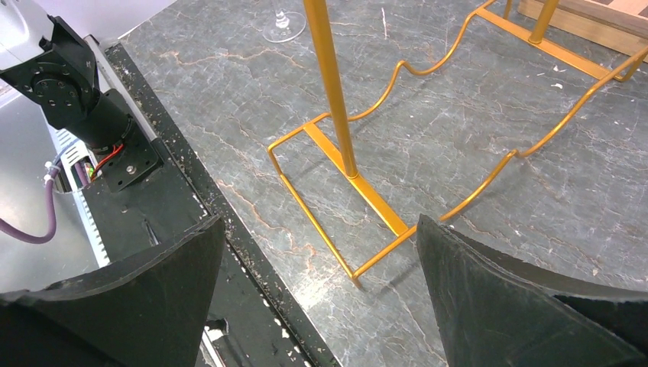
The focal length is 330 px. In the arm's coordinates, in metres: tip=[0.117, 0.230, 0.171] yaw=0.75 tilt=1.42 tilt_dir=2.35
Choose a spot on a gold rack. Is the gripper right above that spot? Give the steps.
Gold rack: pixel (329, 83)
Where the gripper would land: (363, 298)
Gap right in the image: about 0.006 m (as if seen from straight overhead; perspective puts the point's pixel left of the landing spot)
Gap up in the image: about 0.084 m
Image right, in the arm's axes = (cos(yaw), sin(yaw)) = (cos(0.75), sin(0.75)) = (0.732, 0.682)
Image up, in the arm's axes = (-sin(yaw), cos(yaw)) = (-0.682, 0.732)
Move = gap right * image right + gap up * image up = 0.006 * (0.732, 0.682) + 0.084 * (-0.682, 0.732) = (-0.053, 0.066) m
Target = tip + move = (0.117, 0.230) + (-0.053, 0.066) = (0.064, 0.296) m
Distance to move = sqrt((-0.053)^2 + 0.066^2) = 0.085 m
Lined up (within 0.02 m)? 0.085 >= 0.02, so no
